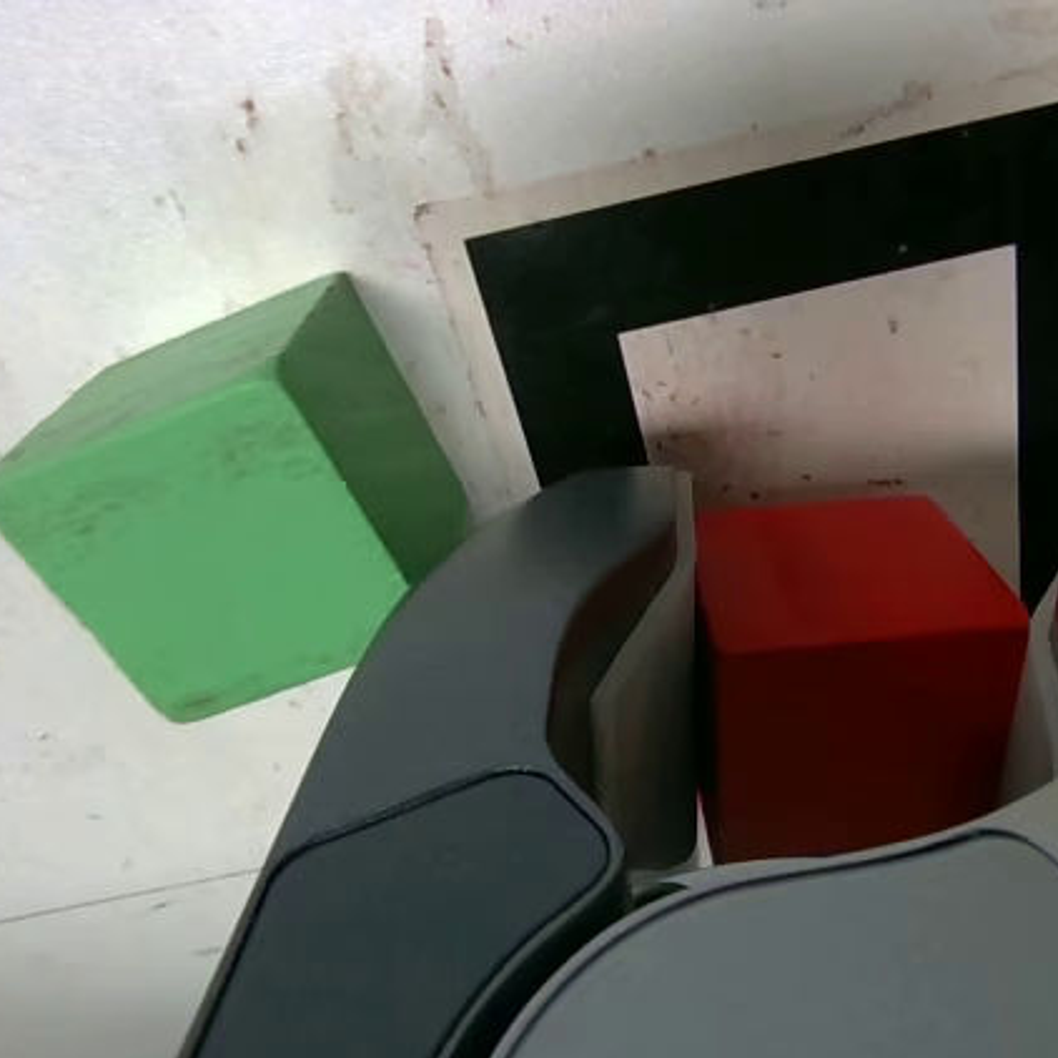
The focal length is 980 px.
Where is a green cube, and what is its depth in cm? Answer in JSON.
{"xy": [216, 515], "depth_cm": 11.6}
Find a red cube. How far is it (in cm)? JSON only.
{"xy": [851, 658], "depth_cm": 11.3}
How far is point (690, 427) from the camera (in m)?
0.157
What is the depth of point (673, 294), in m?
0.145
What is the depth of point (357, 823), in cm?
7.4
